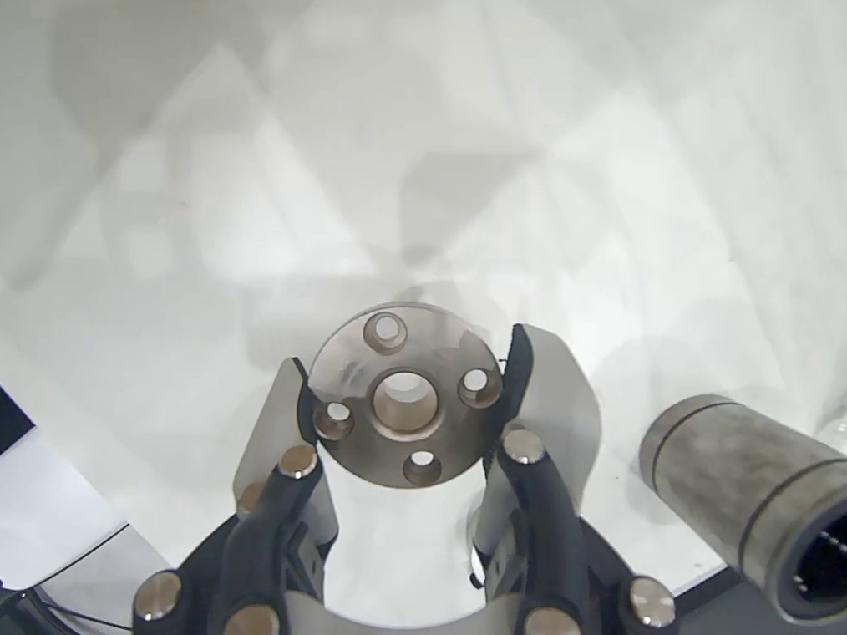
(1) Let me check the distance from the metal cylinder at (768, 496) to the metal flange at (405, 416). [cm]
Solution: 11.1 cm
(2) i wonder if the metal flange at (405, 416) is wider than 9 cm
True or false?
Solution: false
